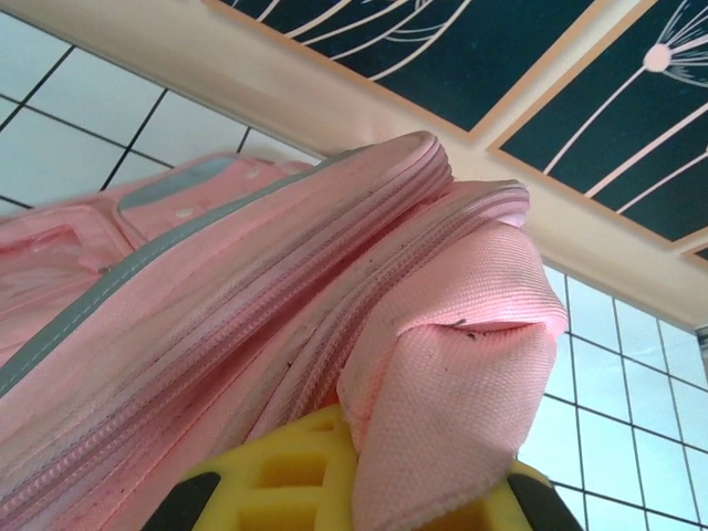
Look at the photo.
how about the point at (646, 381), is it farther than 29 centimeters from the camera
Yes
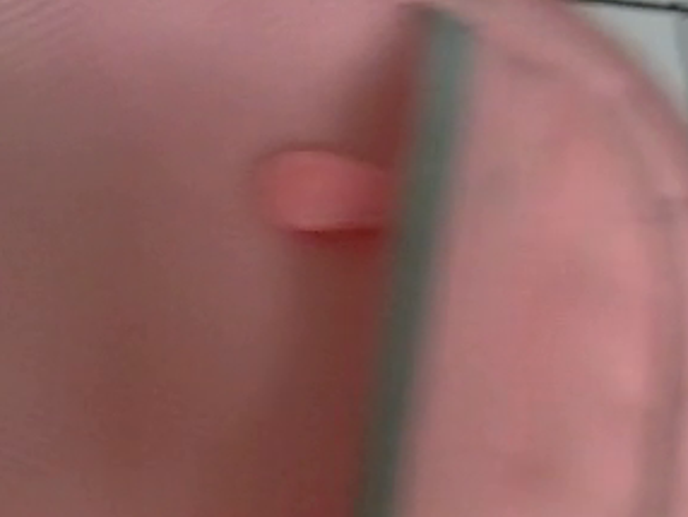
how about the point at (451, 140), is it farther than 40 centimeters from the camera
No
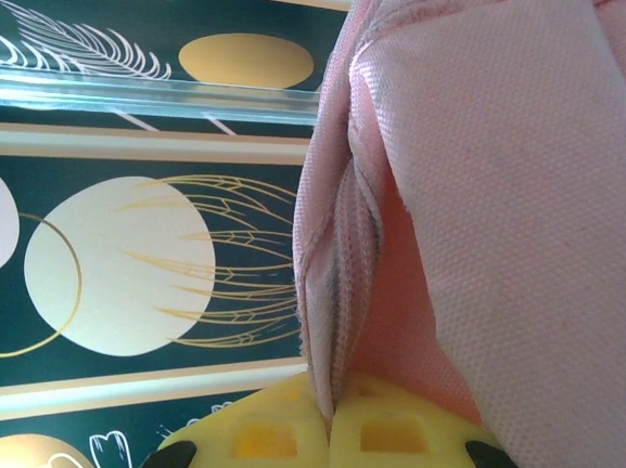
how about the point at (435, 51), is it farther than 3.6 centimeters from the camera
Yes
